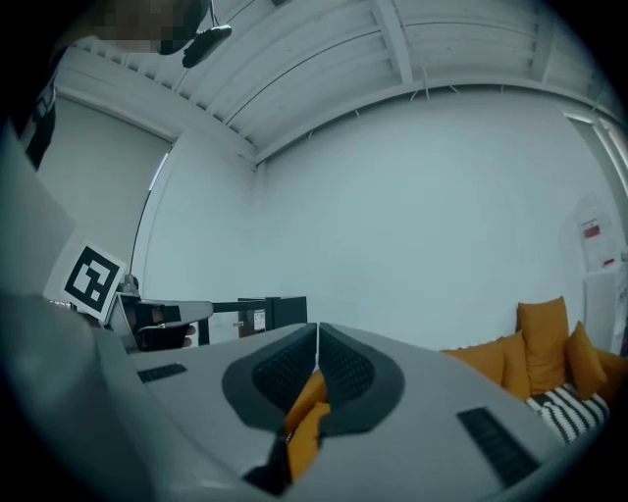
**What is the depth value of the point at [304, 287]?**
~114.5 centimeters

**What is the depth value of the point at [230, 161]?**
~143.1 centimeters

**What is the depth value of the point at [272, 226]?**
~147.2 centimeters

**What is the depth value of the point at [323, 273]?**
~108.6 centimeters

